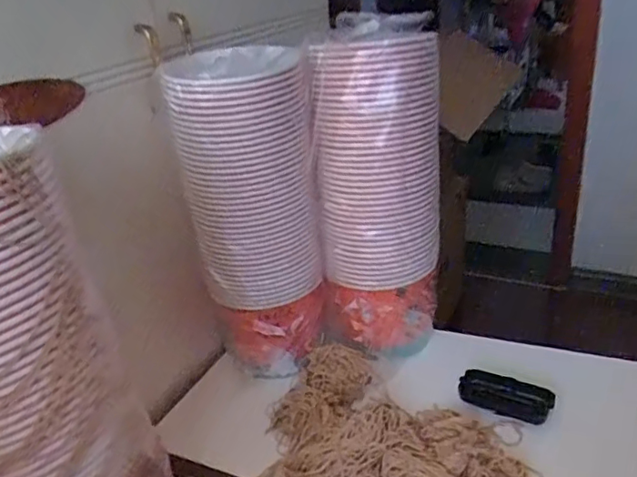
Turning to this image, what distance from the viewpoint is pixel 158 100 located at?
61.6 cm

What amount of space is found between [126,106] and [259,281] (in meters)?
0.273

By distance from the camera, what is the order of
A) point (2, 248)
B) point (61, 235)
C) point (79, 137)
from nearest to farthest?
1. point (2, 248)
2. point (61, 235)
3. point (79, 137)

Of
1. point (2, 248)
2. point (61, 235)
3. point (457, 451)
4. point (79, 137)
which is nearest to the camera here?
point (2, 248)

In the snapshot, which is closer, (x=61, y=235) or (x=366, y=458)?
(x=61, y=235)

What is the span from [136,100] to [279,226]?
0.226 meters

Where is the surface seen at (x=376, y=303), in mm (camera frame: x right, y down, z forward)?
(79, 88, 758)

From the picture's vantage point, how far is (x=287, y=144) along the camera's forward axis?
66.0cm

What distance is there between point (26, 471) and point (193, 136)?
1.227 ft

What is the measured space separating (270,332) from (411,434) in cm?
22.3

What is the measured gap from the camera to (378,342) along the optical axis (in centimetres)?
78.5

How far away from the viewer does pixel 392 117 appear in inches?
26.14

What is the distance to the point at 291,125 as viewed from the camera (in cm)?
64.8

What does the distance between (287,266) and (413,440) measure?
0.267m

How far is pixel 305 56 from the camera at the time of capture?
634mm

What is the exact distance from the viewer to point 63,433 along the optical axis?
42.6cm

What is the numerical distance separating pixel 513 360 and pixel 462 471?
0.294m

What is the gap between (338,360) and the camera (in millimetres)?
720

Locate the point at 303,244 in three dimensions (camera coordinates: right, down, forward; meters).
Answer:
(-0.020, 0.008, 0.725)

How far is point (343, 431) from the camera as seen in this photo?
2.056ft

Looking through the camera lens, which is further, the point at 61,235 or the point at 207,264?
the point at 207,264

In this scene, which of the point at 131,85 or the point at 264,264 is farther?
the point at 264,264

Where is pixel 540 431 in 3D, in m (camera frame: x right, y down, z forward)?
(0.266, 0.232, 0.668)
